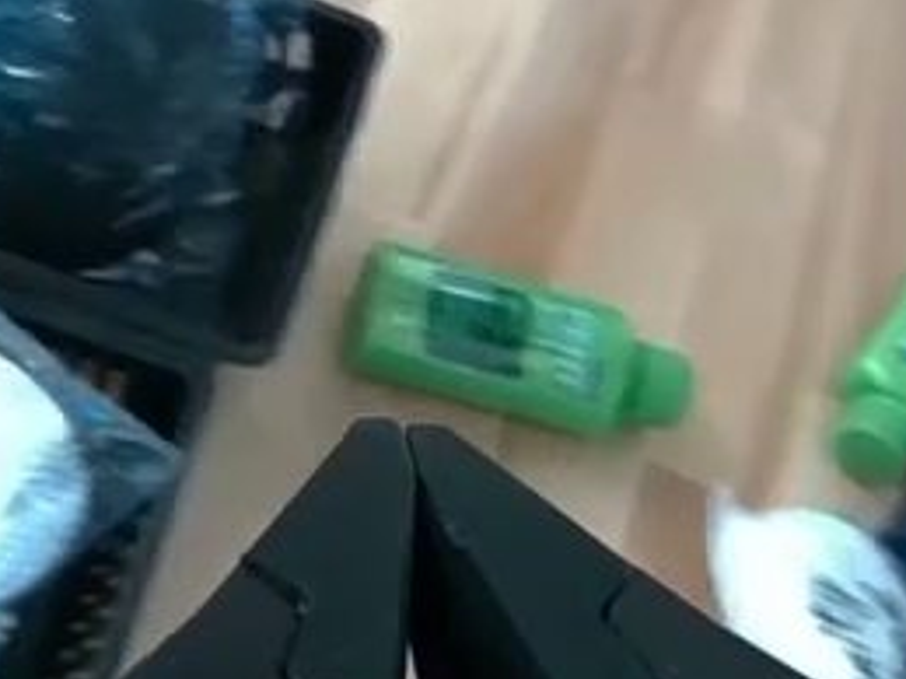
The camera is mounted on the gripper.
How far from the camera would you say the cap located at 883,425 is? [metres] Estimated at 0.333 metres.
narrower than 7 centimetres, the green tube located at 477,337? Yes.
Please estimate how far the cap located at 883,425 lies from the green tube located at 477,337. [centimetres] Best guess: 12.8 centimetres.
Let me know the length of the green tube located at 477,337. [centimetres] I'd guess 10.1 centimetres.
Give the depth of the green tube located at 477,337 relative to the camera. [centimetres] About 31.4 centimetres from the camera.
